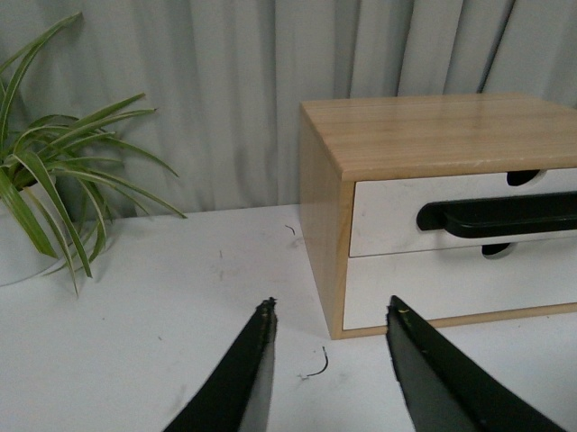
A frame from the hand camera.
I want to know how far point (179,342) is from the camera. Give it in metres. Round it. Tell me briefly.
Estimated at 0.40 meters.
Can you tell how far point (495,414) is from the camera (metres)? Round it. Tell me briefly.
The depth is 0.06 meters.
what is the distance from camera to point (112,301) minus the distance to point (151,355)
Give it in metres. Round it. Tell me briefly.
0.07 meters more distance.
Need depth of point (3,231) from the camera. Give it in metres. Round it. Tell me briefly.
Looks like 0.44 meters.
